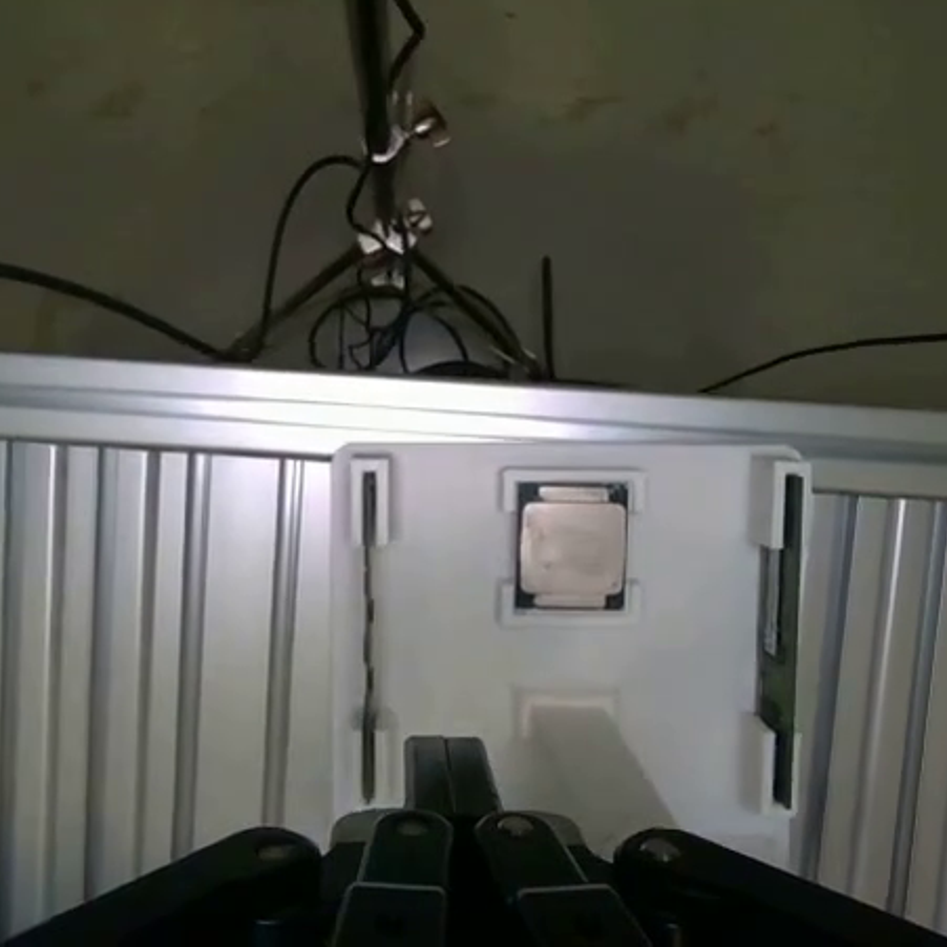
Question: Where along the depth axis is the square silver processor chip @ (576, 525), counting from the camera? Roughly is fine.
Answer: 13 inches

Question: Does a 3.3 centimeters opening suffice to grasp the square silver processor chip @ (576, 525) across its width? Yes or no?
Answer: No

